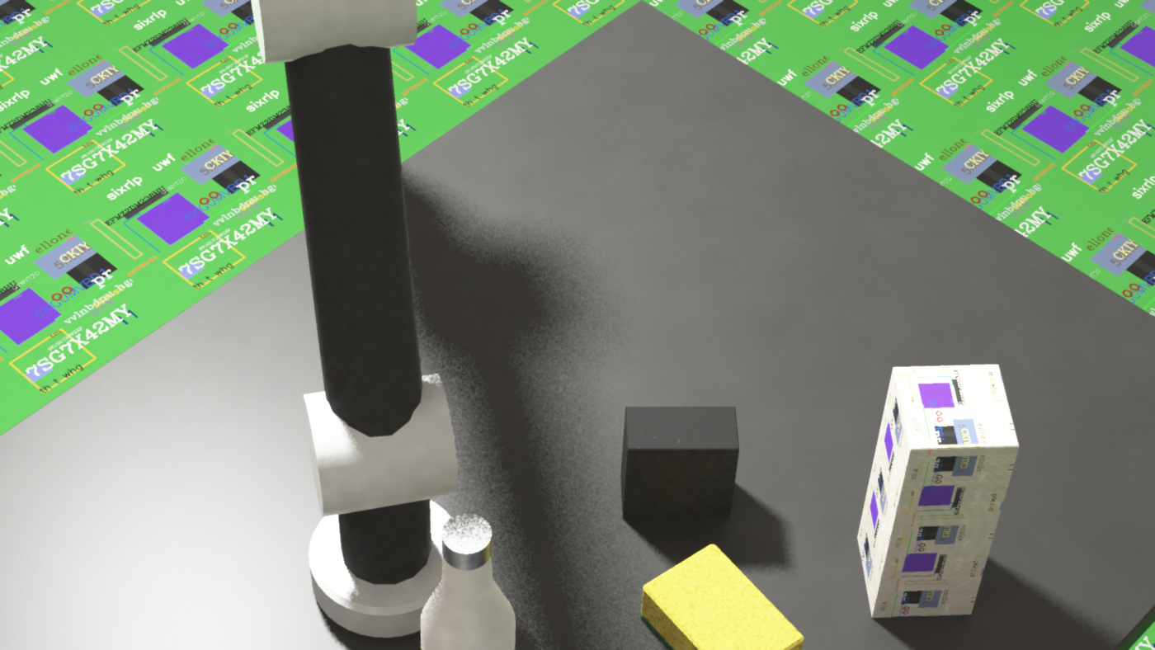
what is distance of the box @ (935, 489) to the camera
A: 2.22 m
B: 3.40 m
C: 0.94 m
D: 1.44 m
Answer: D
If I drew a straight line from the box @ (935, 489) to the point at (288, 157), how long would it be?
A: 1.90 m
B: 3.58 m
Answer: A
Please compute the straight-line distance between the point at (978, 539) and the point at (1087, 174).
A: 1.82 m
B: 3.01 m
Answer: A
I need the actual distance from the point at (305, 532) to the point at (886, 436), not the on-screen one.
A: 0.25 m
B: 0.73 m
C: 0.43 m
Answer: C
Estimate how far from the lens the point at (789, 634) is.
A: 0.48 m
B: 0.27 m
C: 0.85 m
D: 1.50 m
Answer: D
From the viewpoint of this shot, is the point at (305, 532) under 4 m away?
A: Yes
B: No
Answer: A
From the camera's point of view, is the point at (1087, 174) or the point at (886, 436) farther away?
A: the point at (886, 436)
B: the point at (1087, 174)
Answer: B
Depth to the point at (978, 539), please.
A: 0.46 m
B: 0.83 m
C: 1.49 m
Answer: C
